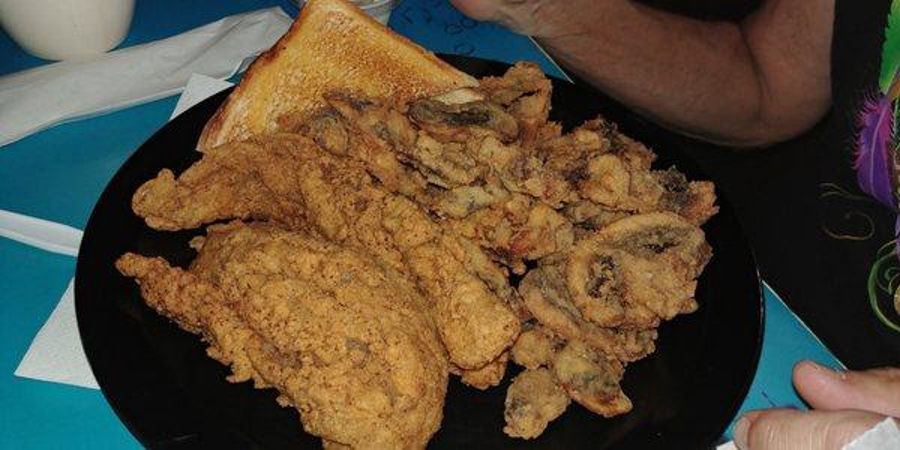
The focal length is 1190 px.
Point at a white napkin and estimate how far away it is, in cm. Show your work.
Location: (63, 321)
Opposite edges: (33, 378), (192, 75)
Apparent size = sqrt((192 - 33)^2 + (378 - 75)^2) = 342 px
Real size: about 13.5 cm
Distance = focal length * real size / apparent size = 1190 * 13.5 / 342 = 47.0 cm
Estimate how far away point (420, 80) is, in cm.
53.7
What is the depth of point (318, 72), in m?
0.530
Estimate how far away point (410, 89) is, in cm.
53.7
